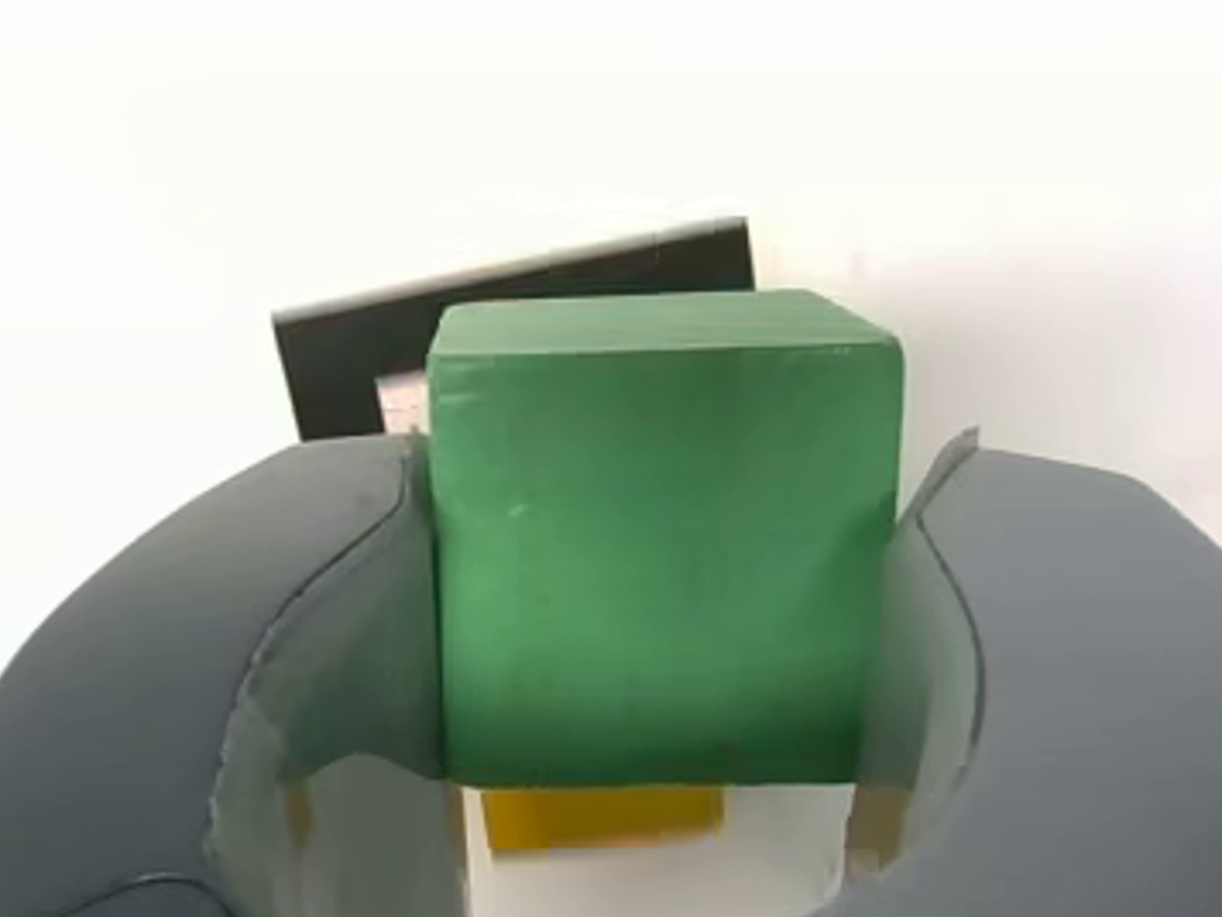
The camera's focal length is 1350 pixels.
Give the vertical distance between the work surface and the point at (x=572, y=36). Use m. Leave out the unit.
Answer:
0.000
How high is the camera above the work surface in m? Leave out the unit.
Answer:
0.275
